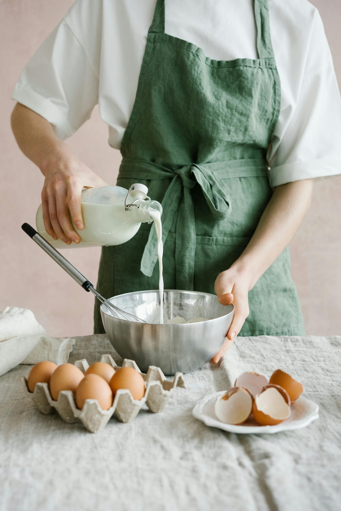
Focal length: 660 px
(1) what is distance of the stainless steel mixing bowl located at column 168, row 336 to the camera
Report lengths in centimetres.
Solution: 92.5 centimetres
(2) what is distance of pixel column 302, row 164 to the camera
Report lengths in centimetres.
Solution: 124.4 centimetres
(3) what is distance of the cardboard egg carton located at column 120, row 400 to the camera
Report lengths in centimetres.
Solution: 80.6 centimetres
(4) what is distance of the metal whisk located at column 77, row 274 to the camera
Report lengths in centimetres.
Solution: 103.0 centimetres
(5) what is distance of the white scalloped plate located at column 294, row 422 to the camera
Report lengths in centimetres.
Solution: 79.9 centimetres
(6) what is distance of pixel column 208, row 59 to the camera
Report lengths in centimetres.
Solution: 119.2 centimetres
